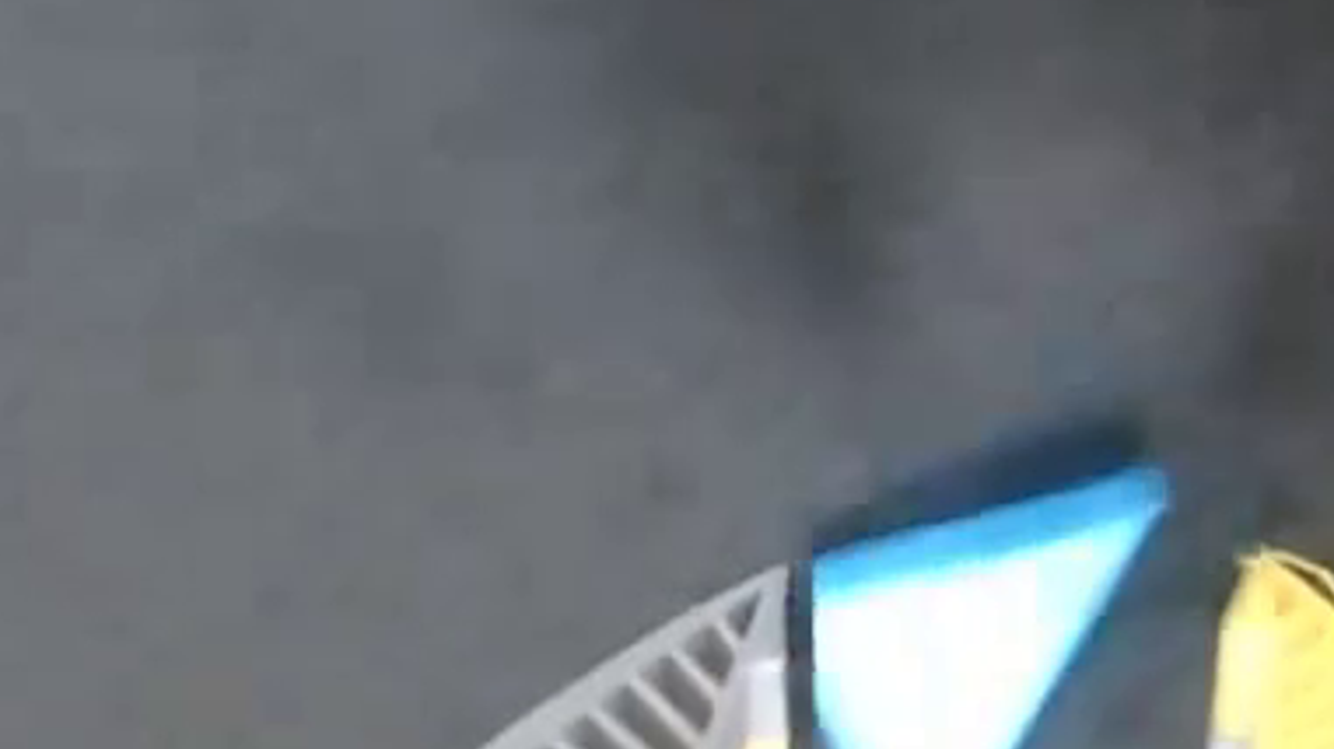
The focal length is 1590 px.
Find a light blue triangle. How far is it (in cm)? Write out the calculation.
Position in the image: (947, 670)
Edges: (825, 556), (1049, 693)
Size in the image = sqrt((1049 - 825)^2 + (693 - 556)^2) = 263 px
True size ≈ 2.3 cm
Depth = focal length * true size / size in the image = 1590 * 2.3 / 263 = 13.9 cm
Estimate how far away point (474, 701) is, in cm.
15.4
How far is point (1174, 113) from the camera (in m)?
0.125
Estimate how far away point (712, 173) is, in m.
0.128
